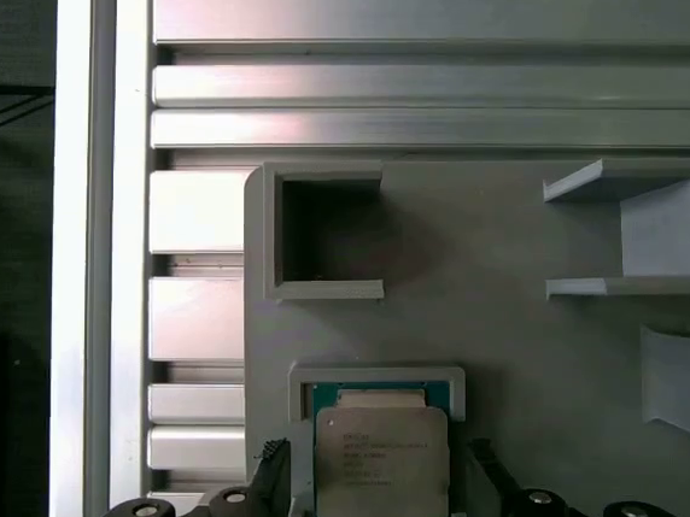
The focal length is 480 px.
Straight-line distance, point (x=496, y=388) to the cpu at (x=380, y=462): 49 mm.
In camera coordinates, point (x=294, y=137) has a depth of 180 mm.
From the camera's viewpoint, the closer of the cpu at (x=380, y=462) and point (x=40, y=88) is the cpu at (x=380, y=462).
Between point (x=120, y=52) and point (x=340, y=121), the distance is 88 mm.
